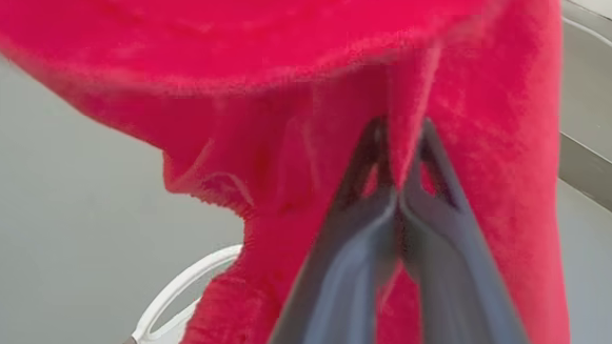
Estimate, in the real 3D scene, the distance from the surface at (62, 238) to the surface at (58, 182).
Close to 8.6 cm.

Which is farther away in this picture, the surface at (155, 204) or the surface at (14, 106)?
The more distant is the surface at (14, 106).

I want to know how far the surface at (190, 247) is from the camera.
Roughly 63.6 cm.

